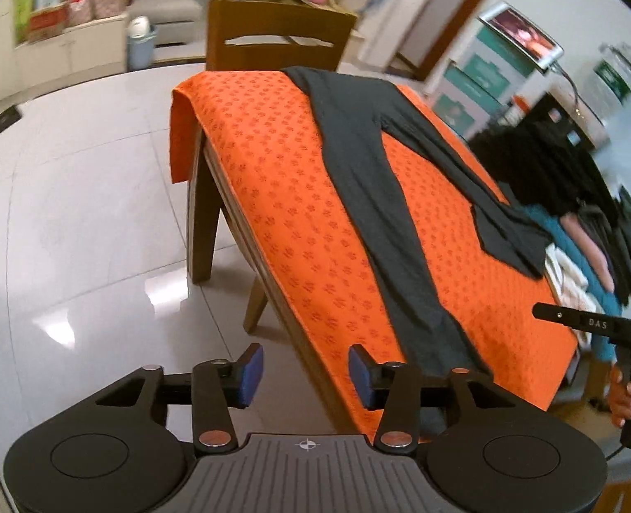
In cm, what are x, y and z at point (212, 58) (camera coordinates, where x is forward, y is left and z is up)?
(55.0, 22.0, 43.5)

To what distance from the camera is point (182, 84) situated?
468 mm

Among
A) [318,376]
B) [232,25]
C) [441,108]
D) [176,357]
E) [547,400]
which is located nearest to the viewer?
[318,376]

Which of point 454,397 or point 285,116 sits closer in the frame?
point 454,397

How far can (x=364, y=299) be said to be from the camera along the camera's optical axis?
34.7cm

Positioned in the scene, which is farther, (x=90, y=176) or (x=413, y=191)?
(x=90, y=176)

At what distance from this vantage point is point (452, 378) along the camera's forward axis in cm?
8.9

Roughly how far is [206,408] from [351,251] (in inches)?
12.46

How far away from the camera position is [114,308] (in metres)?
0.910

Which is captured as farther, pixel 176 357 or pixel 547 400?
pixel 176 357

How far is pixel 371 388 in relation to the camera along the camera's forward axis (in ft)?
0.319

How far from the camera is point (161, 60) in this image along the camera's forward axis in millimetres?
1797

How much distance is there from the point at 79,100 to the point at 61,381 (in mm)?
1669

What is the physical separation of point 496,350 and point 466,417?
418 millimetres

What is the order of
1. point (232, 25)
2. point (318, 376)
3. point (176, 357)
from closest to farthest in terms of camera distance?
point (318, 376) < point (232, 25) < point (176, 357)

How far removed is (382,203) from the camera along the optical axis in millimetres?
435

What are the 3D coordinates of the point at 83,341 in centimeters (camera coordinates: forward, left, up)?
(80.5, 78.2, -27.8)

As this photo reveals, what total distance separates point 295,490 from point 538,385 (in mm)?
556

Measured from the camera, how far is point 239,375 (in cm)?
9.7

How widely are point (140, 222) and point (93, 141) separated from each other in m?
0.661

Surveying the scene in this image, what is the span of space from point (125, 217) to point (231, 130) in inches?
37.87

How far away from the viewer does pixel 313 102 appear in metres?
0.495

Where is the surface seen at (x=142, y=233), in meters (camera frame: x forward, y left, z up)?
(1.100, 0.684, 0.098)
